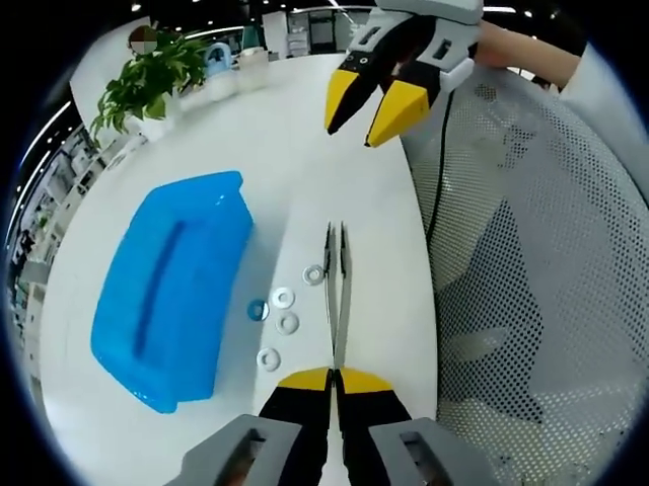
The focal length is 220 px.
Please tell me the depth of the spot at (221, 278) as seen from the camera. 135 mm
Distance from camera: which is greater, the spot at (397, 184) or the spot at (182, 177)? the spot at (182, 177)
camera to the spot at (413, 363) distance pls 124 mm
